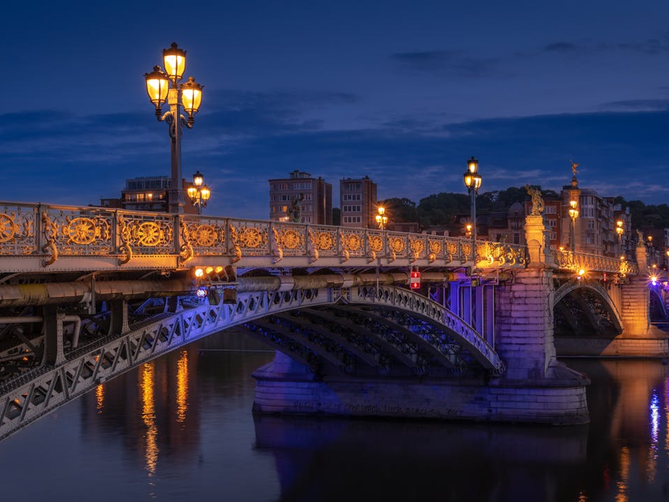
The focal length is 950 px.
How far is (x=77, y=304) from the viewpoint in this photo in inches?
687

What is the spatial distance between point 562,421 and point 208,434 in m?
15.0

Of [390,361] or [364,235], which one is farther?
[390,361]

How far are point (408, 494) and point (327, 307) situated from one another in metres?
6.83

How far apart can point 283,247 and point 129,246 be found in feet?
21.6

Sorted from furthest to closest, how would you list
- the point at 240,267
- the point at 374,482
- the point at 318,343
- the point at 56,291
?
1. the point at 318,343
2. the point at 374,482
3. the point at 240,267
4. the point at 56,291

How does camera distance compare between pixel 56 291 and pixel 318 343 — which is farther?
pixel 318 343

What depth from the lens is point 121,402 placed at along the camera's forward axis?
163 ft

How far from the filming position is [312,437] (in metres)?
39.4

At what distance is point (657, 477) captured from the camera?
3386cm

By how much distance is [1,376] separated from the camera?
16.7 metres

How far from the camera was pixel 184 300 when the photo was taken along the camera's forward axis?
20.5 meters

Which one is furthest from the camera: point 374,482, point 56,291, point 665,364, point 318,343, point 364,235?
point 665,364

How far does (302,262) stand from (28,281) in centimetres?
910

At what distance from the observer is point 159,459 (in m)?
35.5

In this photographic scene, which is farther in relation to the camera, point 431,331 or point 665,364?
point 665,364

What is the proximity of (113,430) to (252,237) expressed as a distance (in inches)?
906

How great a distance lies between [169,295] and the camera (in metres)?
19.3

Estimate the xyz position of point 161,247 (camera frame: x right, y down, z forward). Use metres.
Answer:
(-3.25, -0.07, 17.92)

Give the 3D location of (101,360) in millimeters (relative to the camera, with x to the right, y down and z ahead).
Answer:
(-4201, 1979, 17221)

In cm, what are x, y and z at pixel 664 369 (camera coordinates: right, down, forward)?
(2390, 856, 6845)

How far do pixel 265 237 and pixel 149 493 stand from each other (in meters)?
12.6

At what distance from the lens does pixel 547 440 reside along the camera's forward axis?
38255mm
